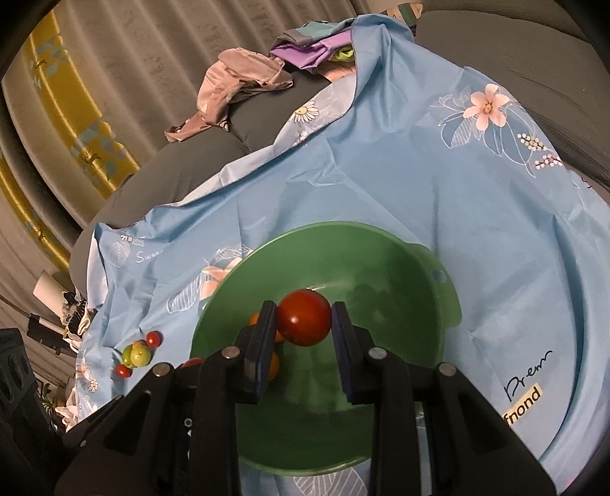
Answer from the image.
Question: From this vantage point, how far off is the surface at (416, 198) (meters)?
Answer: That's 0.297 m.

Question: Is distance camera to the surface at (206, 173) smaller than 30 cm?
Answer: No.

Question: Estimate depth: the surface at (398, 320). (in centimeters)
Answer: The camera is 19.0 cm from the surface at (398, 320).

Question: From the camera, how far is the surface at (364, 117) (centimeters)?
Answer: Approximately 44.2 cm.

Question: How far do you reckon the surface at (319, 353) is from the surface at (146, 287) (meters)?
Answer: The distance is about 0.410 m.

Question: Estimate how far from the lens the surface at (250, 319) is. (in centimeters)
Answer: The surface at (250, 319) sits about 23.0 cm away.

